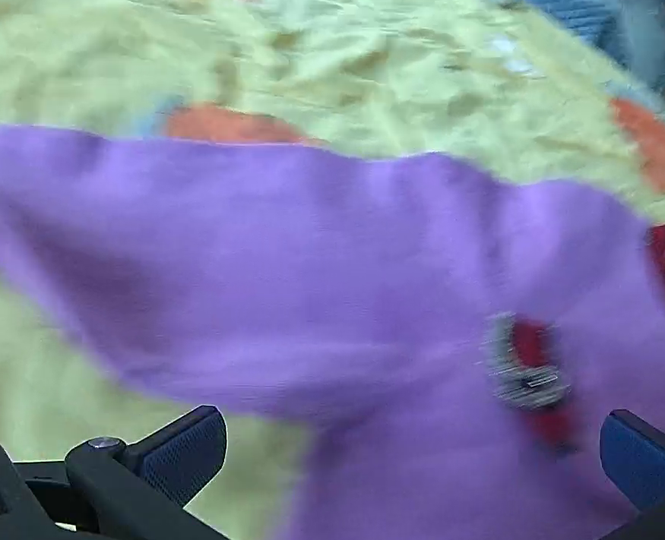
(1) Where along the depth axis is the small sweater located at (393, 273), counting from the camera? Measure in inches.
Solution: 9.9 inches from the camera.
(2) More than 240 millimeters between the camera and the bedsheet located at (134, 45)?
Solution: yes
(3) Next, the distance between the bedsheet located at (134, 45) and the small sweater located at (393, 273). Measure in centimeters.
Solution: I get 20.6 centimeters.
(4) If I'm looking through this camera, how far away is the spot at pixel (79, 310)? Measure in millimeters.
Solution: Its depth is about 182 millimeters.
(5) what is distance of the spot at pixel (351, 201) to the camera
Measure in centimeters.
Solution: Maybe 27.2 centimeters.
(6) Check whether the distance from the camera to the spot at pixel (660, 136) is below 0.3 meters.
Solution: no
